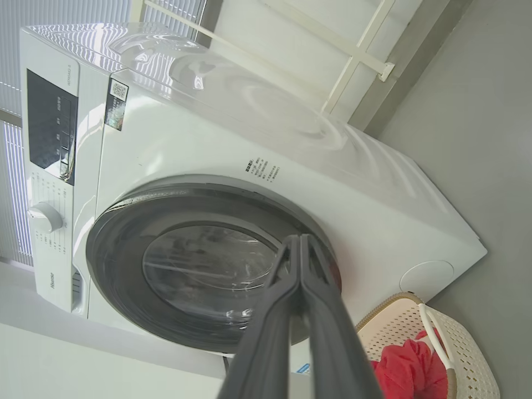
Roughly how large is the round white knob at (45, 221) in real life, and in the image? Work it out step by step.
Physical size ≈ 5.1 cm
Endpoints: (37, 204), (51, 232)
Size in pixels = √((51 - 37)² + (232 - 204)²) = 31 px
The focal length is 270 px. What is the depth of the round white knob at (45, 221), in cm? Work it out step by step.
Depth = focal length · physical size / size in pixels = 270 · 5.1 / 31 = 44.4 cm
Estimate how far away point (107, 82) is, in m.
0.351
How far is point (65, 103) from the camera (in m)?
0.365
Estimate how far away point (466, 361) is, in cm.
41.9
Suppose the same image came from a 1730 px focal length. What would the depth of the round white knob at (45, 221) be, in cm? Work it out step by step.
Depth = focal length · physical size / size in pixels = 1730 · 5.1 / 31 = 284.6 cm
